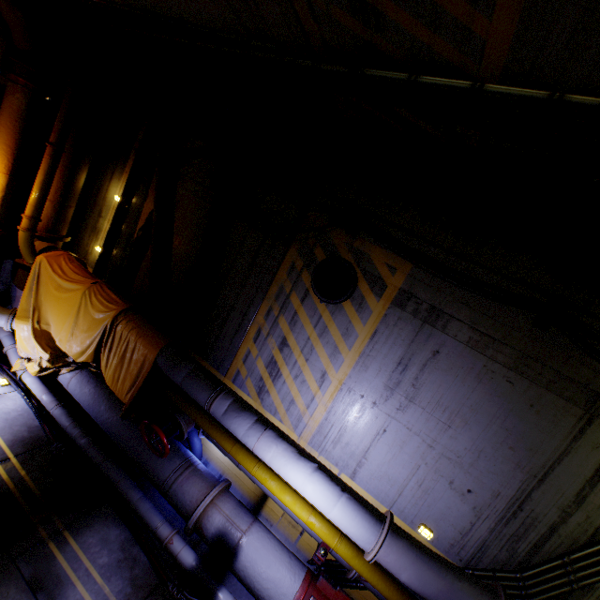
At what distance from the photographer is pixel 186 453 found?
5.48m

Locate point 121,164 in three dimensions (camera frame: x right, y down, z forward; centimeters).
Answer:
(-439, -333, 737)

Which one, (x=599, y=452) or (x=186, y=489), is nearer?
(x=599, y=452)

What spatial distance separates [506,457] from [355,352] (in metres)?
2.55

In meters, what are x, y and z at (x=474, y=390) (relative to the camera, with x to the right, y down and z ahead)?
(2.58, 1.34, 4.43)

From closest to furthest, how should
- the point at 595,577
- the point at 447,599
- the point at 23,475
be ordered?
the point at 447,599 < the point at 595,577 < the point at 23,475

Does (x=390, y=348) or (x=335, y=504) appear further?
(x=390, y=348)

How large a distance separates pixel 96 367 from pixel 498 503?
24.6 feet

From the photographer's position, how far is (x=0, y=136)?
18.6ft

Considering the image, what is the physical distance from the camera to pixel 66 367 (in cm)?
613

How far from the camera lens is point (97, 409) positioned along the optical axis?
5742 millimetres

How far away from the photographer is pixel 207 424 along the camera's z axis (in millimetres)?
4988

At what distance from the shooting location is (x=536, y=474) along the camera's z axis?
13.6 feet

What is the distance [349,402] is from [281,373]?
1.34 metres

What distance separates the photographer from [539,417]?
4133 millimetres

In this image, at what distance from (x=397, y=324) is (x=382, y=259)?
43.4 inches

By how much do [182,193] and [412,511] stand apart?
292 inches

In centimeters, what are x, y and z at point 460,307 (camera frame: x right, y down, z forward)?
(242, 11, 451)

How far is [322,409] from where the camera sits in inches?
210

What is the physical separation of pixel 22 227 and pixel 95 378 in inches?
134

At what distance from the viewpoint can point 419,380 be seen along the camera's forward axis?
186 inches

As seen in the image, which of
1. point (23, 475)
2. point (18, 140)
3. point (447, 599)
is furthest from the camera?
point (18, 140)
